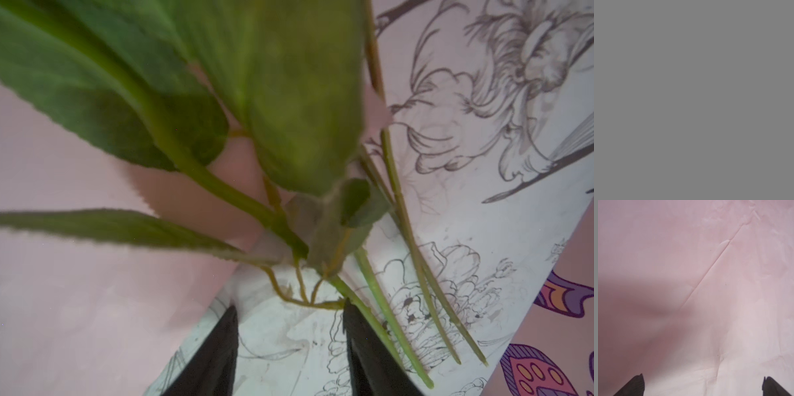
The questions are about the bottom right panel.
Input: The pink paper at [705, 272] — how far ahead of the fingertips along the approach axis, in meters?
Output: It's 0.104 meters.
